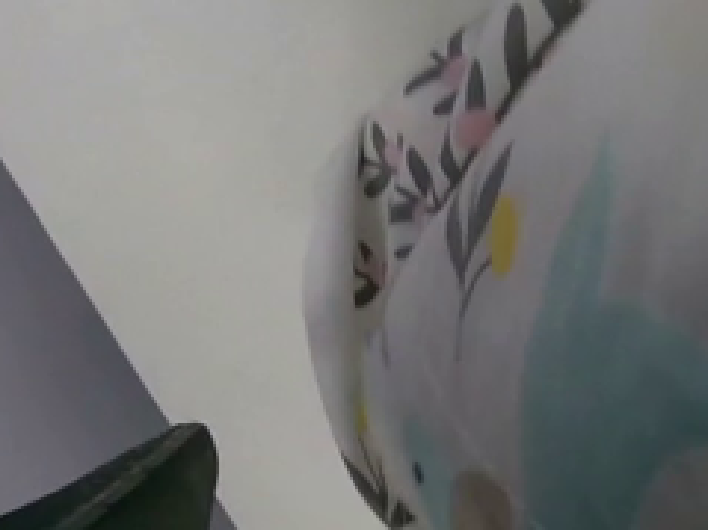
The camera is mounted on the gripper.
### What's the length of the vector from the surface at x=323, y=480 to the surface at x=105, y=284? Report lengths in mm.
83 mm

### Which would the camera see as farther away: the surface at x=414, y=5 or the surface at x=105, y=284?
the surface at x=105, y=284

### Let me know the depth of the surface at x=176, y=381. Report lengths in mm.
260 mm

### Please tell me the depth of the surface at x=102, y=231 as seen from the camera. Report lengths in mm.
249 mm

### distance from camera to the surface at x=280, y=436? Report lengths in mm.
242 mm

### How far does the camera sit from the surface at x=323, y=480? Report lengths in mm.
238 mm

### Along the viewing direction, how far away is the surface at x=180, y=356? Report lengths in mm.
253 mm

